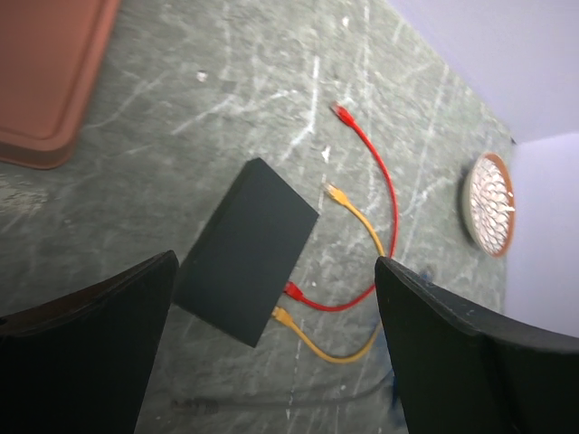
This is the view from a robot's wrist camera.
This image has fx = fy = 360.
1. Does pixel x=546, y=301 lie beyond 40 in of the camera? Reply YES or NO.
NO
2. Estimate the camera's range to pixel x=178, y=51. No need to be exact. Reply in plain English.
The camera sees pixel x=178, y=51 at a depth of 13 in.
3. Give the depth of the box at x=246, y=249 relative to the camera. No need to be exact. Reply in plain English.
As far as I can tell, the box at x=246, y=249 is 13 in from the camera.
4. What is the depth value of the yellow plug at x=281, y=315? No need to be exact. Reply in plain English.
Along the camera's viewing axis, the yellow plug at x=281, y=315 is 14 in out.
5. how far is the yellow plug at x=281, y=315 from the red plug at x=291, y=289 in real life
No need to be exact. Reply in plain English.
Measured in 3D, the distance from the red plug at x=291, y=289 to the yellow plug at x=281, y=315 is 1 in.
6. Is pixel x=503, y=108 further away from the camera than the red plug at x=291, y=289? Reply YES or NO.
YES
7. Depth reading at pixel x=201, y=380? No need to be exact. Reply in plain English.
The scene depth at pixel x=201, y=380 is 13 in.
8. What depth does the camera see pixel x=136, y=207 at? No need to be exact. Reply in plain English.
Seen from the camera, pixel x=136, y=207 lies at a depth of 12 in.
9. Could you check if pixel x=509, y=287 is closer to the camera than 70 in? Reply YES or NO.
YES
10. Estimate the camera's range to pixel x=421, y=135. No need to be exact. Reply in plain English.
The distance from the camera to pixel x=421, y=135 is 23 in.
